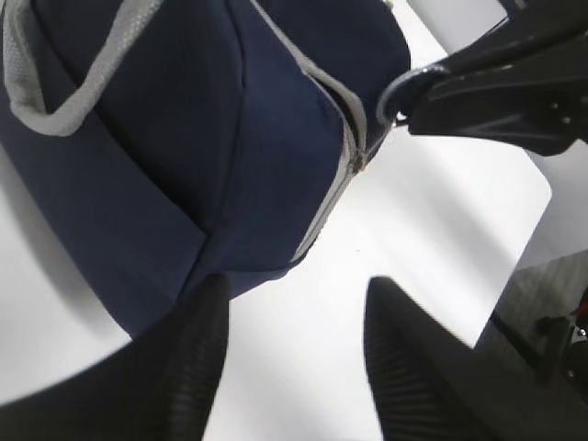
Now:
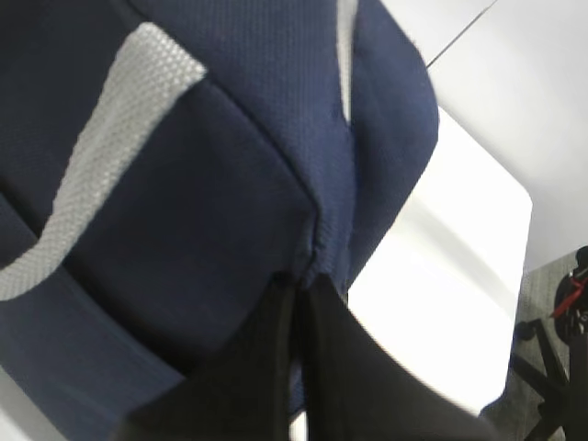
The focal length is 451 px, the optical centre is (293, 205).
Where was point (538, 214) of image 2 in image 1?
[560, 207]
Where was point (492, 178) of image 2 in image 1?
[515, 165]
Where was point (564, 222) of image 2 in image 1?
[584, 219]
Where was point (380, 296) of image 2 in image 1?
[368, 252]
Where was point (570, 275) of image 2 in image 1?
out of view
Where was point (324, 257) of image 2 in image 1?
[240, 178]
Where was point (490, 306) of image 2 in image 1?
[476, 280]
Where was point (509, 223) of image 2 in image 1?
[520, 210]
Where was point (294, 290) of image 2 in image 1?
on the gripper
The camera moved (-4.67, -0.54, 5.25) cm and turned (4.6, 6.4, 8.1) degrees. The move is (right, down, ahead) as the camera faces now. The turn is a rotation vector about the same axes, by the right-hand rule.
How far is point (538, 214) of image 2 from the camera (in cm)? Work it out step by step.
Same point in image 1: (560, 207)
Lens distortion: small
Corrected for the turn = (560, 207) rotated by (-4.6, -6.4, -8.1) degrees = (496, 210)
Parallax in x = 496 - 538 = -42 px
Pixels from centre = 496 - 293 = 203 px
Depth = (focal length * move right - pixels from centre * move ahead) / parallax = (451 * (-4.67) - 203 * 5.25) / (-42) = (-2106.17 - 1065.75) / (-42) = -3171.92 / (-42) = 75.5 cm
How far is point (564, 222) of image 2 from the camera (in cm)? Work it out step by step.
Same point in image 1: (584, 219)
Lens distortion: small
Corrected for the turn = (584, 219) rotated by (-4.6, -6.4, -8.1) degrees = (519, 218)
Parallax in x = 519 - 564 = -45 px
Pixels from centre = 519 - 293 = 226 px
Depth = (focal length * move right - pixels from centre * move ahead) / parallax = (451 * (-4.67) - 226 * 5.25) / (-45) = (-2106.17 - 1186.5) / (-45) = -3292.67 / (-45) = 73.2 cm
